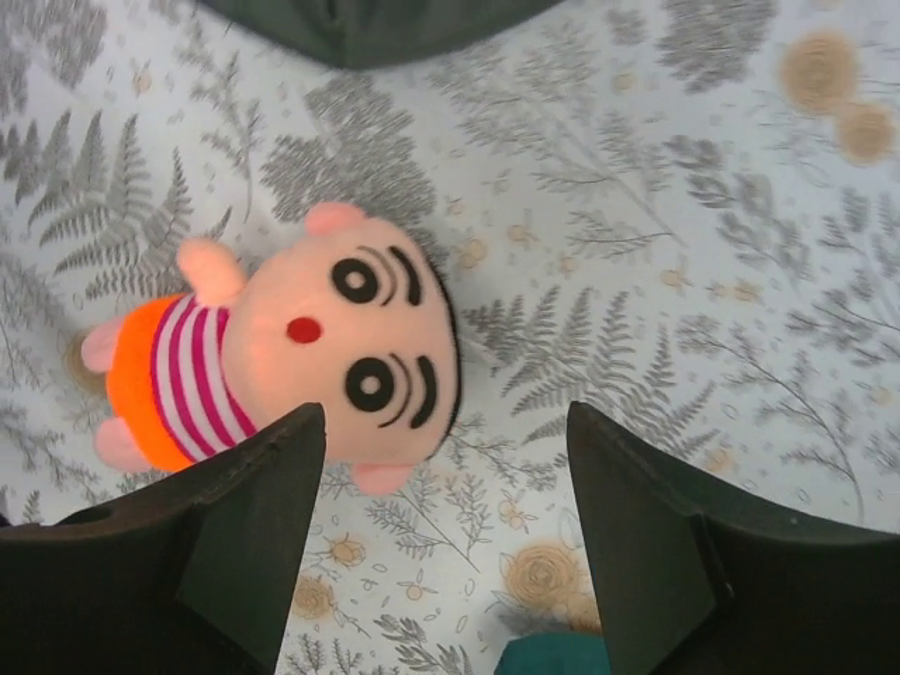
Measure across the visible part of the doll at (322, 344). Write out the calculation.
True size ≈ 17.5 cm
Edge pixels: (104, 324), (459, 358)
Size in pixels = sqrt((459 - 104)^2 + (358 - 324)^2) = 357 px
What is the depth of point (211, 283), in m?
0.251
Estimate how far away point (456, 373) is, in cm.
26.1
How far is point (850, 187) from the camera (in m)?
0.292
